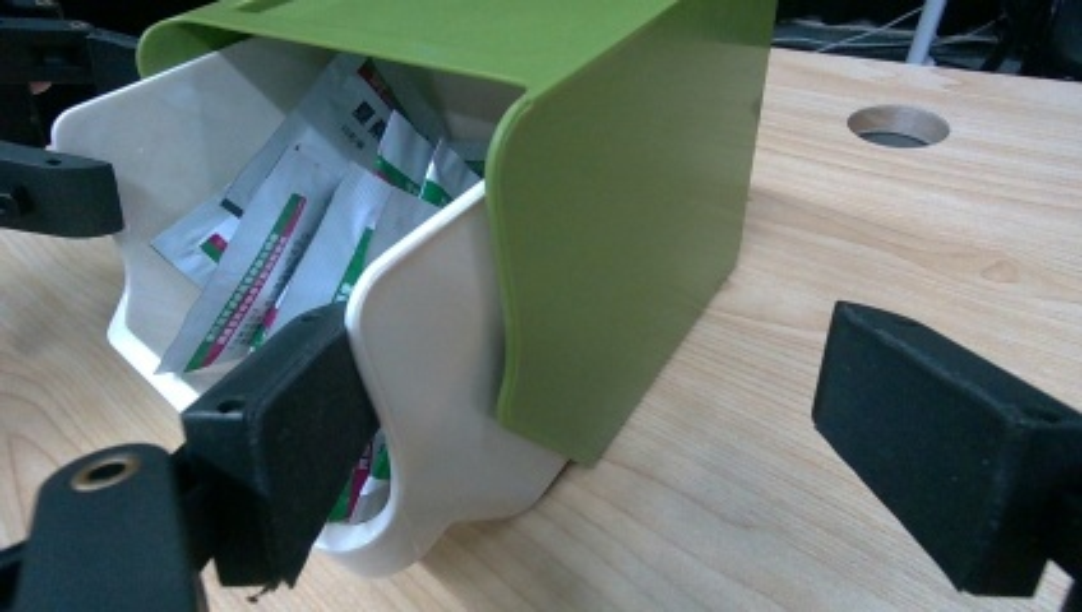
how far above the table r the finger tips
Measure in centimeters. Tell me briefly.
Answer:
The tool tip's height over the table is 8.4 cm.
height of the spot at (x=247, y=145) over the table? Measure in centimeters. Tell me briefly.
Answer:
Relative to the table, the height of the spot at (x=247, y=145) is 9.2 cm.
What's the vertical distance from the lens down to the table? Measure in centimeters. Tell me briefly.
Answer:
The lens's height over the table is 16.8 cm.
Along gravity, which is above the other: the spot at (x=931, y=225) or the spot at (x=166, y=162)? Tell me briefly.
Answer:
Of the spot at (x=931, y=225) and the spot at (x=166, y=162), the spot at (x=166, y=162) is higher.
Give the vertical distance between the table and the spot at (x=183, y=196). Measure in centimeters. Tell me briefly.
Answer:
Measured up from the table, the spot at (x=183, y=196) is at 8.6 cm.
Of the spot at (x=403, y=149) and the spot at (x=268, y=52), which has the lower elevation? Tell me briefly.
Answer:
Of the spot at (x=403, y=149) and the spot at (x=268, y=52), the spot at (x=403, y=149) is lower.
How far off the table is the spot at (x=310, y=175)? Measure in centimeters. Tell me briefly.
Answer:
The spot at (x=310, y=175) is 8.8 cm above the table.
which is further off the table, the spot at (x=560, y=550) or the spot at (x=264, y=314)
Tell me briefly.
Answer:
The one that's higher is the spot at (x=264, y=314).
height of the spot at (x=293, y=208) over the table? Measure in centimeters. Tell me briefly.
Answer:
The spot at (x=293, y=208) is 8.4 cm above the table.
